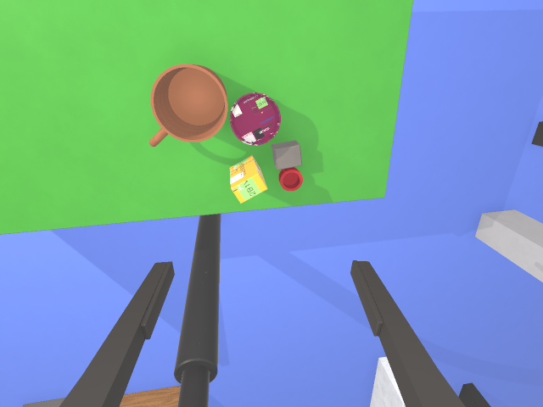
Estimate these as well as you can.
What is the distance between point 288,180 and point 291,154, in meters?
0.06
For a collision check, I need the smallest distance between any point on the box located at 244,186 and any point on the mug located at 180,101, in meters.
0.07
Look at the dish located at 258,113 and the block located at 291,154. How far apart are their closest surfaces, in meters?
0.01
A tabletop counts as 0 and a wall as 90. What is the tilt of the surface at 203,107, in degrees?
0
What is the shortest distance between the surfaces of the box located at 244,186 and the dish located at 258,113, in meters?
0.02
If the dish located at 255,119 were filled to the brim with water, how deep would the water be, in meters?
0.01
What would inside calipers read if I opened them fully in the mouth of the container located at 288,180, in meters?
0.03
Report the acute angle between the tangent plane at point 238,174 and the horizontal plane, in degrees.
90
